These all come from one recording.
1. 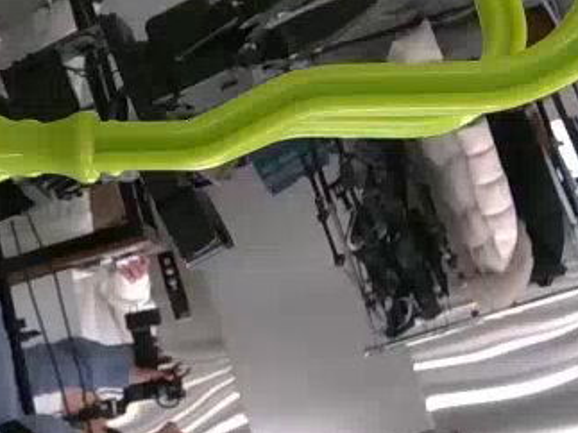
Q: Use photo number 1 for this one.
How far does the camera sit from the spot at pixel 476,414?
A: 3.78 metres.
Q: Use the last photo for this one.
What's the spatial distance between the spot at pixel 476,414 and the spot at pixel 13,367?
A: 3.14 metres.
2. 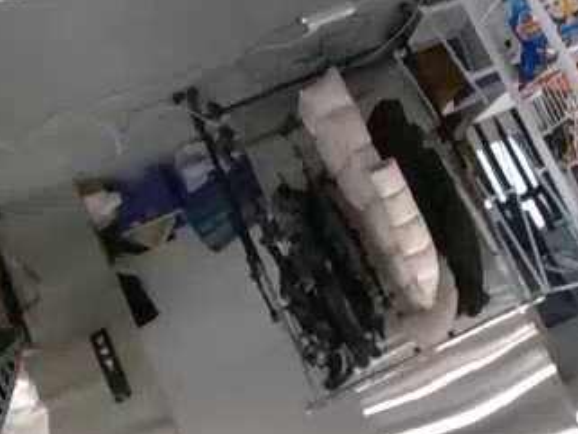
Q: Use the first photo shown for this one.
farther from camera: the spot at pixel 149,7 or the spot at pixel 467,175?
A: The spot at pixel 467,175.
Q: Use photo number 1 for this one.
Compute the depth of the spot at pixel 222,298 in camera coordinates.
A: 4.71 metres.
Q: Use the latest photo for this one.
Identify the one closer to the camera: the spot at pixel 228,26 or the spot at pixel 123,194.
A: The spot at pixel 228,26.
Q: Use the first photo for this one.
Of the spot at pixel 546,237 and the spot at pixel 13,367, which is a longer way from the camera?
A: The spot at pixel 546,237.
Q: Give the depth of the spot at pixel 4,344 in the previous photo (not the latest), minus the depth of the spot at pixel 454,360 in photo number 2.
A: -2.63 metres.
